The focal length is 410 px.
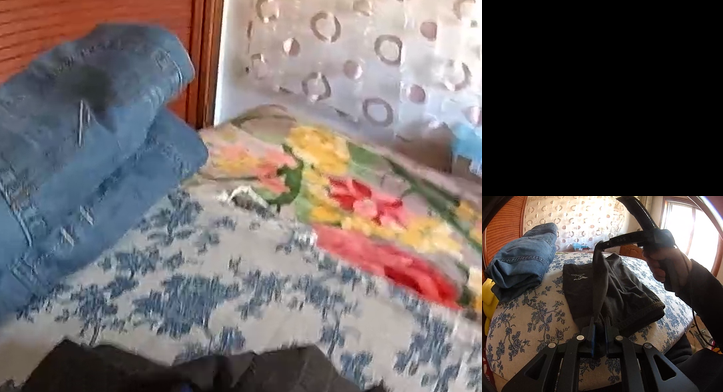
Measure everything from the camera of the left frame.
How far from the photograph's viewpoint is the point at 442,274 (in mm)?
750

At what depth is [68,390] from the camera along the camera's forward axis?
0.515ft

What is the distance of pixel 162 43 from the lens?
0.230 m

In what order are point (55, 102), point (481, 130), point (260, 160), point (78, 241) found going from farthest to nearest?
1. point (481, 130)
2. point (260, 160)
3. point (78, 241)
4. point (55, 102)

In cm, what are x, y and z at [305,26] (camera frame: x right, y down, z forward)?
(31.5, -82.9, 187.3)

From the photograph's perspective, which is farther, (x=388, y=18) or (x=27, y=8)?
(x=388, y=18)

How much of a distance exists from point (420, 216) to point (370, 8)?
118.2cm

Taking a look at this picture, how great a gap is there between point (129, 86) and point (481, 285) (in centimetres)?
80.1

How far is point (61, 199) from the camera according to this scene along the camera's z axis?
7.70 inches

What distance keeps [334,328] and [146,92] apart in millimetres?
171

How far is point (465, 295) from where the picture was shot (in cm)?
70.1

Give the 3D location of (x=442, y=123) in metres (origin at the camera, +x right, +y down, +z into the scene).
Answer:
(0.911, -0.366, 1.716)

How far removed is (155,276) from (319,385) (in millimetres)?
133

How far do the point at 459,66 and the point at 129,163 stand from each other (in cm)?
178.3

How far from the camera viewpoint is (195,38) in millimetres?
1154

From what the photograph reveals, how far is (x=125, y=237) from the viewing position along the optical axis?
282mm

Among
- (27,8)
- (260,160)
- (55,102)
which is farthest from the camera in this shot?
(260,160)

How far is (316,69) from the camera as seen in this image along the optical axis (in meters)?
1.935

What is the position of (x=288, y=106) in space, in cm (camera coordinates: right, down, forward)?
(24.4, -46.4, 207.7)

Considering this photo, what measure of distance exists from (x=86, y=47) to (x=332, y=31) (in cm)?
180.3

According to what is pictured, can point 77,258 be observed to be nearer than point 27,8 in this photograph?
Yes

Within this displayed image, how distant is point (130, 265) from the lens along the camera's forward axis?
257mm

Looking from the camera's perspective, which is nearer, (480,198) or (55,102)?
(55,102)
